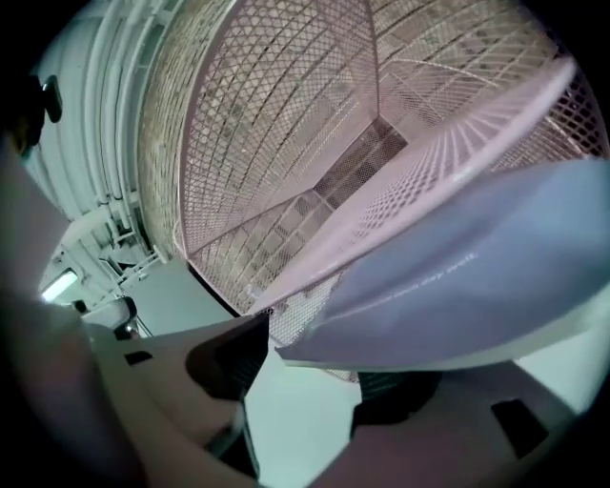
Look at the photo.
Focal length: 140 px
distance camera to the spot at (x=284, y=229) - 45.4 cm
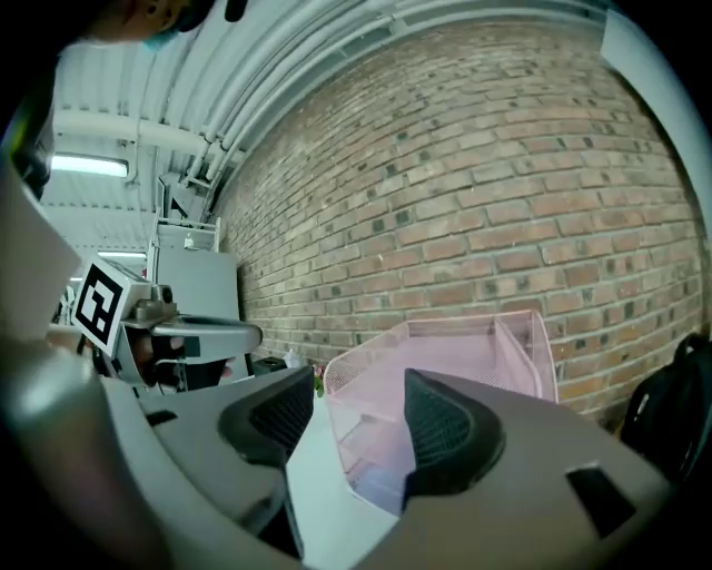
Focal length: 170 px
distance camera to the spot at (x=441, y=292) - 40.9 cm
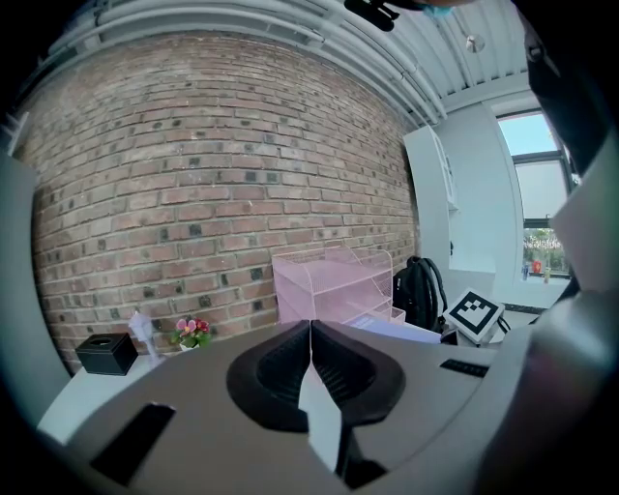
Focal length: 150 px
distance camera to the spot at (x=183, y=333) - 28.7 cm
